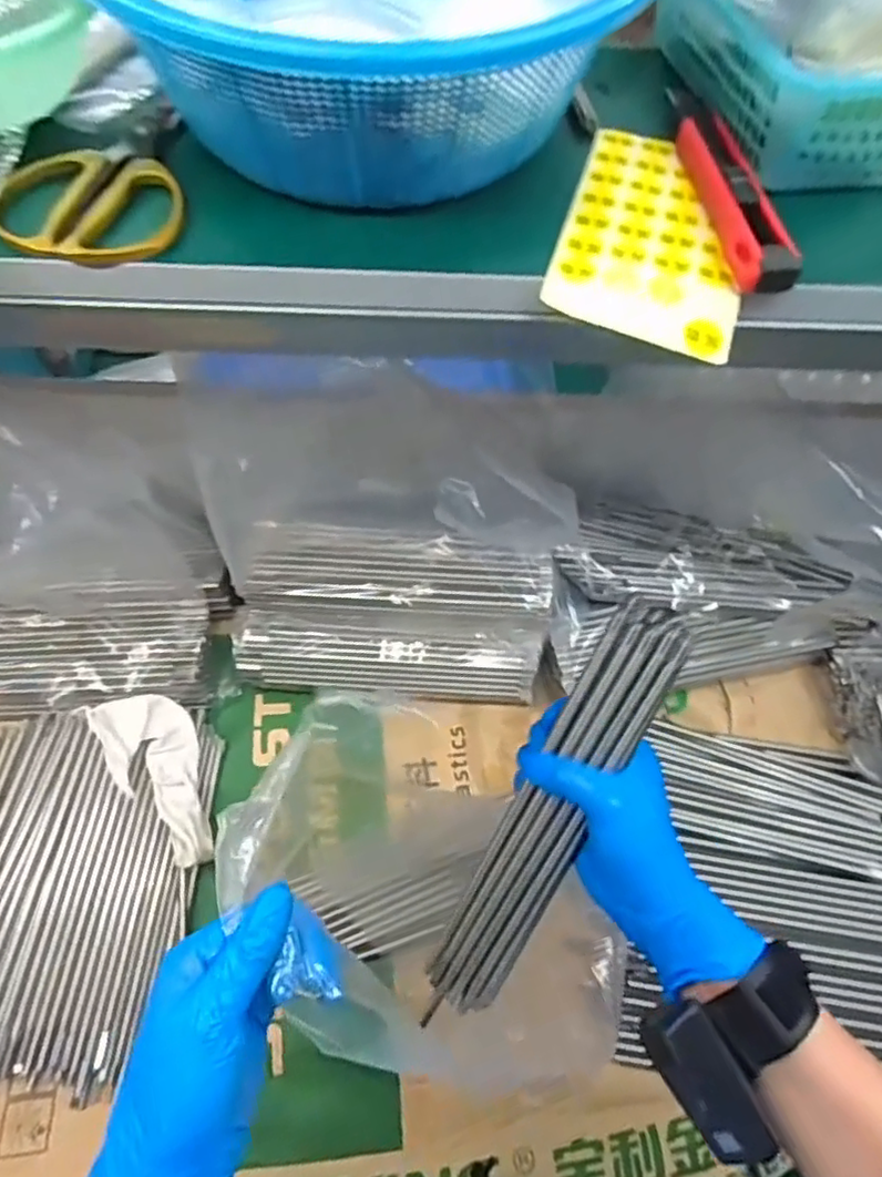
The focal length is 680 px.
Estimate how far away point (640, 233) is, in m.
0.36
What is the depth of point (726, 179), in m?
0.35
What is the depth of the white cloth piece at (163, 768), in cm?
60.1
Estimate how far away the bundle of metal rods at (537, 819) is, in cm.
40.2
